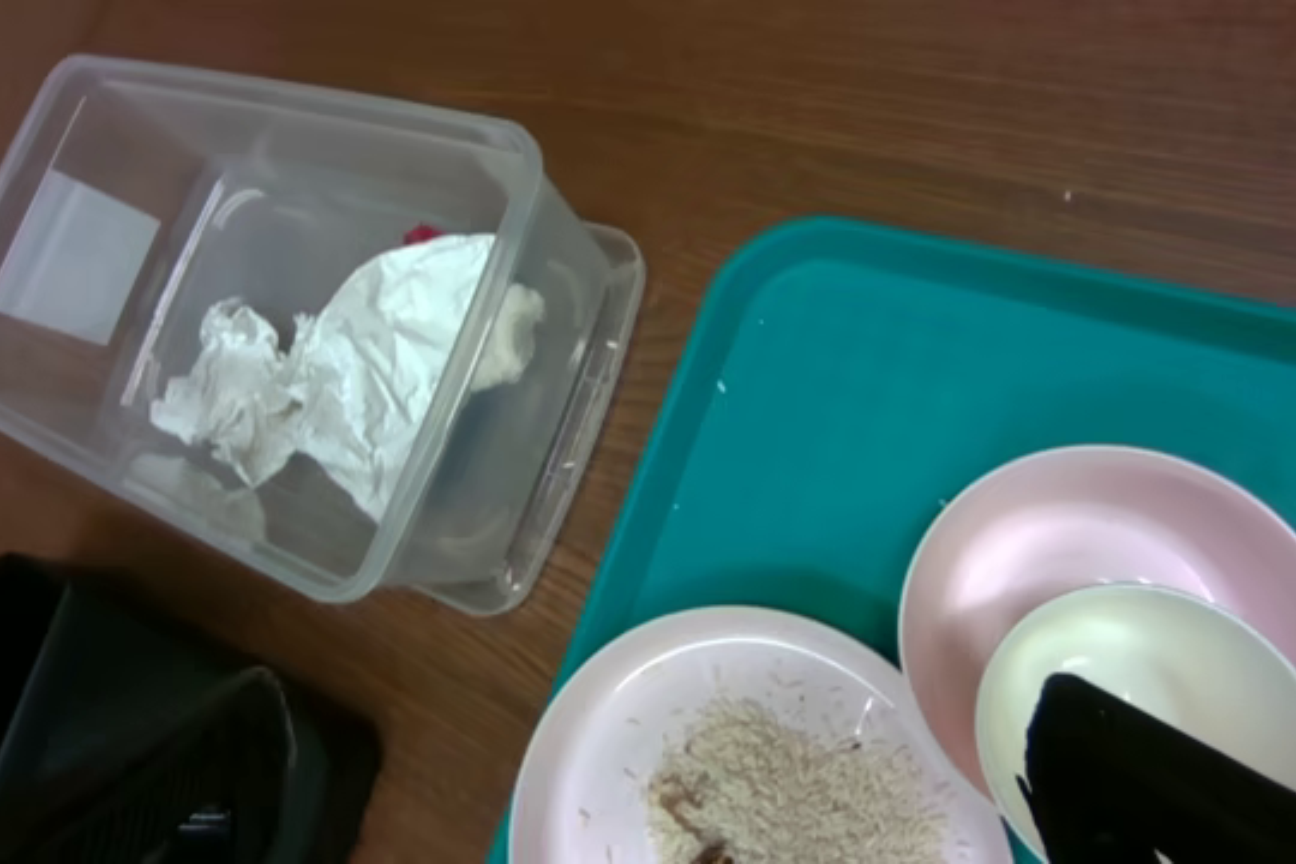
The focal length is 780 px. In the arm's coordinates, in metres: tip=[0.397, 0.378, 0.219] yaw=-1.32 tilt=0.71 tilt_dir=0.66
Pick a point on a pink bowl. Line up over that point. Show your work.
Pink bowl: at (1081, 517)
Spot straight below the gripper: (841, 639)
Error right in the picture ≈ 0.082 m
Error up in the picture ≈ 0.041 m
Picture right, in the arm's axes = (cos(yaw), sin(yaw)) = (cos(-1.32), sin(-1.32)) = (0.248, -0.969)
Picture up, in the arm's axes = (-sin(yaw), cos(yaw)) = (0.969, 0.248)
Move = error right × picture right + error up × picture up = 0.082 × (0.248, -0.969) + 0.041 × (0.969, 0.248) = (0.060, -0.069) m
Goal = tip + move = (0.397, 0.378) + (0.060, -0.069) = (0.457, 0.309) m
Length of the move = √(0.060² + (-0.069)²) = 0.091 m
Lined up before the move (within 0.02 m)? 0.091 ≥ 0.02, so no
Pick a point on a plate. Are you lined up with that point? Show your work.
Plate: at (762, 656)
Spot straight below the gripper: (841, 639)
Error right in the picture ≈ -0.032 m
Error up in the picture ≈ -0.007 m
Picture right, in the arm's axes = (cos(yaw), sin(yaw)) = (cos(-1.32), sin(-1.32)) = (0.248, -0.969)
Picture up, in the arm's axes = (-sin(yaw), cos(yaw)) = (0.969, 0.248)
Move = error right × picture right + error up × picture up = -0.032 × (0.248, -0.969) + (-0.007) × (0.969, 0.248) = (-0.015, 0.029) m
Goal = tip + move = (0.397, 0.378) + (-0.015, 0.029) = (0.382, 0.407) m
Length of the move = √((-0.015)² + 0.029²) = 0.033 m
Lined up (within 0.02 m)? 0.033 ≥ 0.02, so no
